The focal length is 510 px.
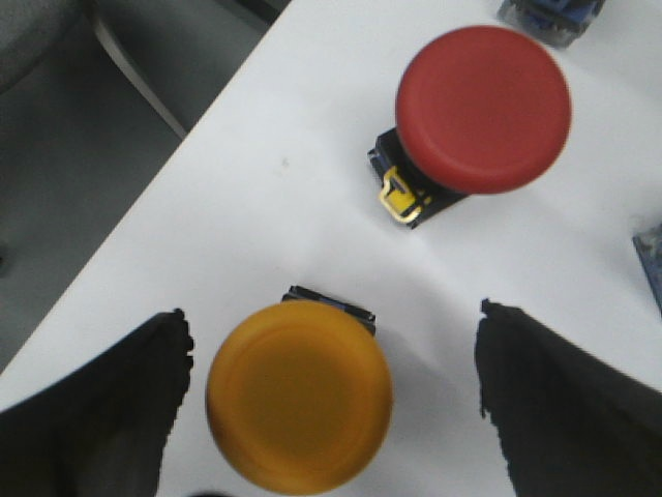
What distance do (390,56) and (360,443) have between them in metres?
0.139

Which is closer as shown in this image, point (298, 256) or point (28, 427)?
point (28, 427)

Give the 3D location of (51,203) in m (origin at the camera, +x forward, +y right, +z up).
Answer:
(0.935, -0.513, 0.040)

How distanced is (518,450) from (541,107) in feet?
0.229

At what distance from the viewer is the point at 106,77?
38.07 inches

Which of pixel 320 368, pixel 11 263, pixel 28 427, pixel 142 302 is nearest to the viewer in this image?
pixel 28 427

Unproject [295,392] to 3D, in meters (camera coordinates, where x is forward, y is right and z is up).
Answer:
(0.102, -0.007, -0.034)

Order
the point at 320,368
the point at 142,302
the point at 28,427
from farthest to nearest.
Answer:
the point at 142,302, the point at 320,368, the point at 28,427

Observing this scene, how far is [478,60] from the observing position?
11.1cm

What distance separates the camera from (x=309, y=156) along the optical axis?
0.609 ft

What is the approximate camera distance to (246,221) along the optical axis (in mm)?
183

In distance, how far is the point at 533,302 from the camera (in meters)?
0.178

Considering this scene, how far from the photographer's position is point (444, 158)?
0.109 metres

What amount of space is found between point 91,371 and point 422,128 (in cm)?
7.8

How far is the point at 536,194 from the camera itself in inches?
7.20

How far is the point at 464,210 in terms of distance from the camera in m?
0.183

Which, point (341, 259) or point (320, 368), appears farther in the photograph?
point (341, 259)

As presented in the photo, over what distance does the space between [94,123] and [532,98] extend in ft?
3.242

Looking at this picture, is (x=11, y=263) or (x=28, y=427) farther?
(x=11, y=263)

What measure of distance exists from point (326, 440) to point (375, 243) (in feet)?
0.295

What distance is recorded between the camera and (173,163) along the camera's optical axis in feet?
0.610

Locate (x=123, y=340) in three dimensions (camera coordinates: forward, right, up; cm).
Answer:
(9.6, -3.9, -2.2)

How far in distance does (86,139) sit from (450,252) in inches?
36.72
